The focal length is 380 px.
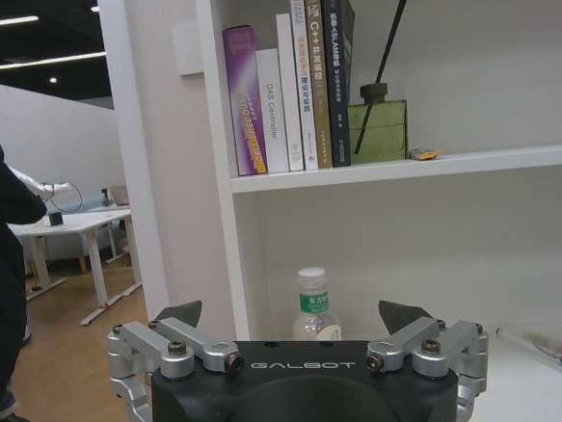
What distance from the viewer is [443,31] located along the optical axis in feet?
2.181

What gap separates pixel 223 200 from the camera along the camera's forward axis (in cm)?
49.2

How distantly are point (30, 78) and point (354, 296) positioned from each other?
20.427 ft

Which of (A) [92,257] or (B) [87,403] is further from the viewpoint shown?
(A) [92,257]

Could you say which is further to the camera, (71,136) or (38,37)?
(38,37)

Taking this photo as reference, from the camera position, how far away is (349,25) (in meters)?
0.613

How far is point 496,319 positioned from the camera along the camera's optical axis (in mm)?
737

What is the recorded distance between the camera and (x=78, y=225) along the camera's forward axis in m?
3.027

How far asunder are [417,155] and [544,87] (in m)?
0.332

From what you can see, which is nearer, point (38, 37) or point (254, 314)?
point (254, 314)

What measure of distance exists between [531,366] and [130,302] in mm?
3109

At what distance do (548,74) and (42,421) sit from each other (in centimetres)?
227.0

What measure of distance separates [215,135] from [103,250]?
4.491 metres

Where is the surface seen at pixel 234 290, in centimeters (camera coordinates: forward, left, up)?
(51.1, 6.3, -10.8)

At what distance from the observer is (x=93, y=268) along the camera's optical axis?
2.905 metres

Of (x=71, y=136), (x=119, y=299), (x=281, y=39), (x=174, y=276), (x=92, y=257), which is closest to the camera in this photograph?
(x=281, y=39)

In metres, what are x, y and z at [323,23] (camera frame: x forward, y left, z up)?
(0.505, -0.056, 0.247)

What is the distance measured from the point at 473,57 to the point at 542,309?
1.603 feet

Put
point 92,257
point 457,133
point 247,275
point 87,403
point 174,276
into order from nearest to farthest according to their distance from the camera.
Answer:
point 247,275
point 457,133
point 174,276
point 87,403
point 92,257

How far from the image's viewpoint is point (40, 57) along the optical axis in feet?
17.674

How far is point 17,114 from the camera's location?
400.8 centimetres

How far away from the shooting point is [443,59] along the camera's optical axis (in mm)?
672

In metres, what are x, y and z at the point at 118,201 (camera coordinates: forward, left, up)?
(4.378, 1.904, 0.107)
